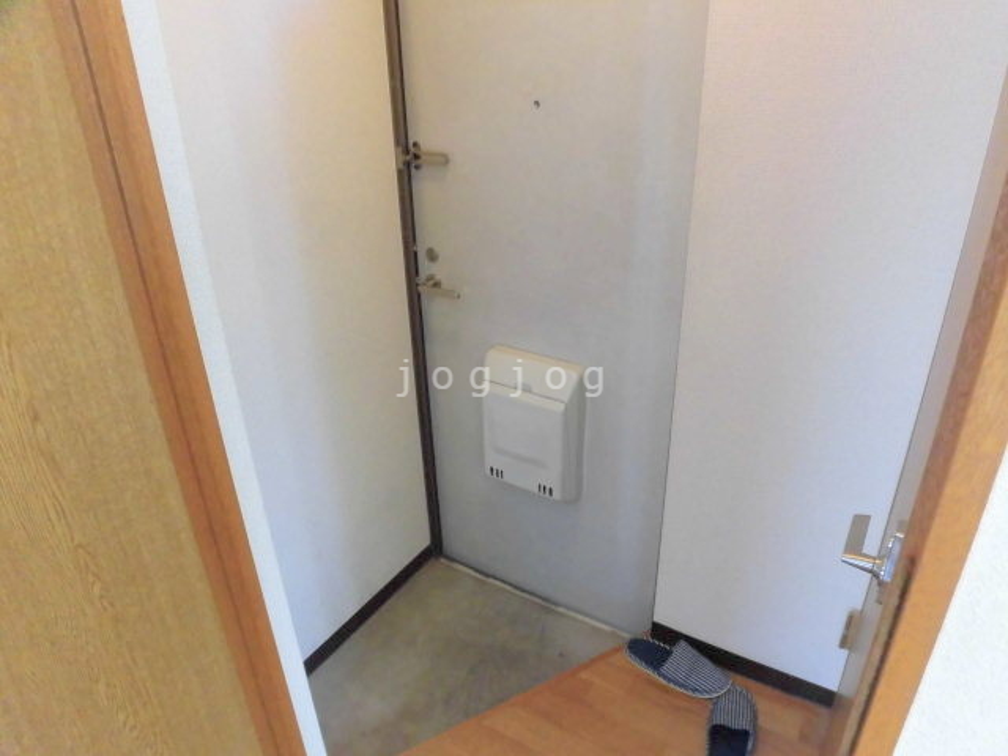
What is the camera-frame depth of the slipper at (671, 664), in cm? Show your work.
Edges: (630, 638), (724, 692)
Physical size across the view ≈ 26.8 cm
Apparent size = √((724 − 630)² + (692 − 638)²) = 108 px
Focal length ≈ 700 px
Depth = focal length × physical size ÷ apparent size = 700 × 26.8 ÷ 108 = 173.7 cm
